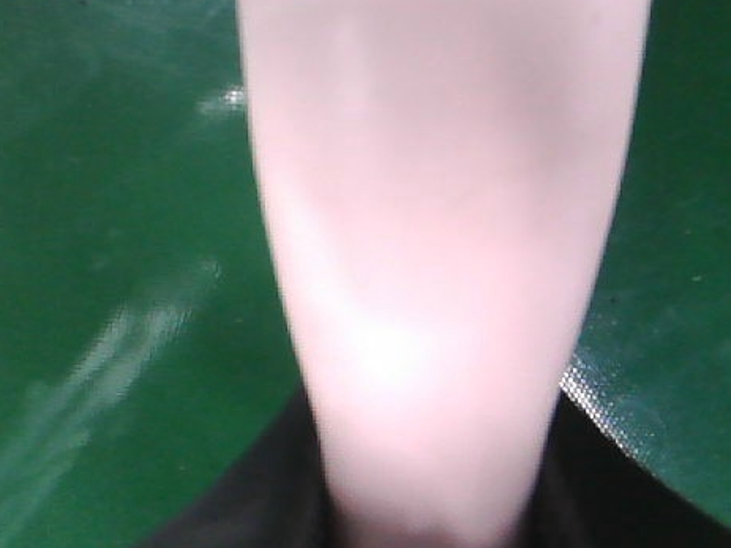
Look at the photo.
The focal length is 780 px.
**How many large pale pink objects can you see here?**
There is one large pale pink object.

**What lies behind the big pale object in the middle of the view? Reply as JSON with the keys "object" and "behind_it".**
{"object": "pale pinkish tapered object", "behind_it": "shiny green surface"}

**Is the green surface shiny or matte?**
Shiny, with bright reflections

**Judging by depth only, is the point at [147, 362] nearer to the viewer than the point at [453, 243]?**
no

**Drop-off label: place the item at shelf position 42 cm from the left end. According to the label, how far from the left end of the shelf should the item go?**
42 cm

